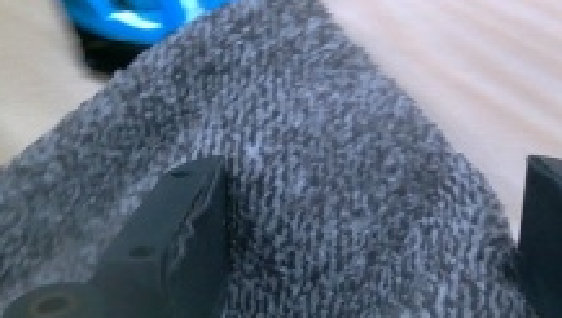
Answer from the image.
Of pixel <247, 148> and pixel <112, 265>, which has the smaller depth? Pixel <112, 265>
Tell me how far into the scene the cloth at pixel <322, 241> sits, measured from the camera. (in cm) 9.3 centimeters
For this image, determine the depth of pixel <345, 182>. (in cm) 9.6 centimeters
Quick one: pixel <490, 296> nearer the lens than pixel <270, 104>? Yes
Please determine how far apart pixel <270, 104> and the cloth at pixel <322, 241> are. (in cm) 2.8 centimeters
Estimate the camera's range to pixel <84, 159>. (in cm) 11.0 centimeters
